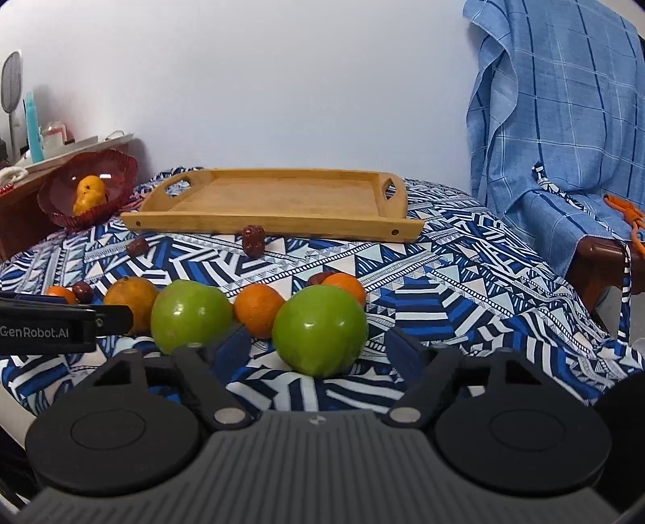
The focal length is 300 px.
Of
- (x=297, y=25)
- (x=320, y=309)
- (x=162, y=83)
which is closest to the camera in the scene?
(x=320, y=309)

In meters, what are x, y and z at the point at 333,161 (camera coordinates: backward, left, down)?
(-0.741, -0.036, -0.248)

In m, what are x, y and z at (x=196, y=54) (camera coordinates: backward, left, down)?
(-0.617, 0.328, -0.543)

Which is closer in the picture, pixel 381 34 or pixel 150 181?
pixel 381 34

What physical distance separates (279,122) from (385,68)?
301 mm

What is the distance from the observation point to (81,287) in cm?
22.9

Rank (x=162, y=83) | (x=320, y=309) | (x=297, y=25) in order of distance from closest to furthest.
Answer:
(x=320, y=309) < (x=297, y=25) < (x=162, y=83)

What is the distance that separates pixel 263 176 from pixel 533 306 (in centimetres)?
48.8

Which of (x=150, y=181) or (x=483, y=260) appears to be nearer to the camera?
(x=483, y=260)

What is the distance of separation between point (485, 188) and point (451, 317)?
582 millimetres

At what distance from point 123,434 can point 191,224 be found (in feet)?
1.070

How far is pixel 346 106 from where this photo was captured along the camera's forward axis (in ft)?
2.203

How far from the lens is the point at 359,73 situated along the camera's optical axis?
0.628 metres

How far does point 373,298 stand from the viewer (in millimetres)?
248

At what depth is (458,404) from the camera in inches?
2.26

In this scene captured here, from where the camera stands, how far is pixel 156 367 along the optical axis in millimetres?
76

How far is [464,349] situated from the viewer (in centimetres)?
18.5

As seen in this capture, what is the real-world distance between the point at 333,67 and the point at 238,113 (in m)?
0.270

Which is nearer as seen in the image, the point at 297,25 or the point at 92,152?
the point at 92,152

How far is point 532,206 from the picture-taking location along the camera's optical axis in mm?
473

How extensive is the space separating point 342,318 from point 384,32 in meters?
0.721

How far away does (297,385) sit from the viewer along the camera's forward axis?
15.8 cm

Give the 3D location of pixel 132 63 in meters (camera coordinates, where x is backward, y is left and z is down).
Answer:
(-0.620, 0.555, -0.575)
